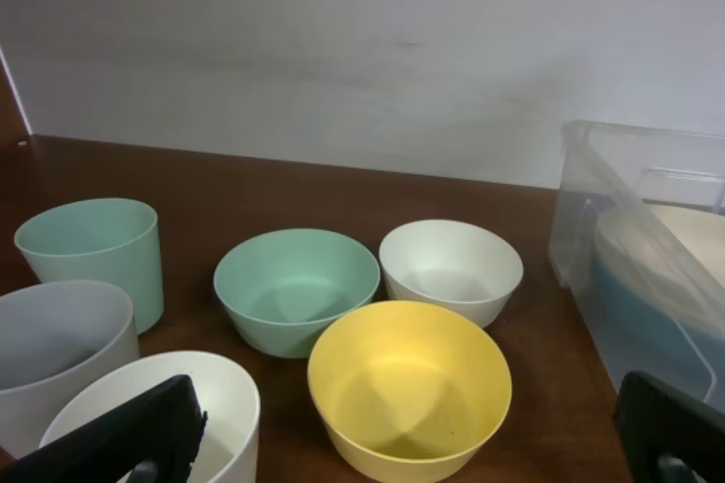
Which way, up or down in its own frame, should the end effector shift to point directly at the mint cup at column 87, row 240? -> Move the gripper down.
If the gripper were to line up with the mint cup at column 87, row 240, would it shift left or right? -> That's left.
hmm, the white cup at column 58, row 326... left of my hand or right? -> Hmm, left.
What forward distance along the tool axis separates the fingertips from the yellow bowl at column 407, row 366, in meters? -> That'd be 0.167 m.
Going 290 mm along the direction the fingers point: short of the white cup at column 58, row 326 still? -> No
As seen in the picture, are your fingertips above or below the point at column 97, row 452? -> In the picture, the fingertips are above the point at column 97, row 452.
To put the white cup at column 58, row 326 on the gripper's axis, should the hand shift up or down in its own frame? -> Move the gripper down.
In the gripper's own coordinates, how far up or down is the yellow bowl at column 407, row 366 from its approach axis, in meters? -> Shift 0.142 m down.
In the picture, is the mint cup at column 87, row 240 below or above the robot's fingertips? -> The mint cup at column 87, row 240 appears above the robot's fingertips in the picture.
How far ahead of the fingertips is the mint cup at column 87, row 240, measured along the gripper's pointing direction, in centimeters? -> Approx. 20.9 cm.
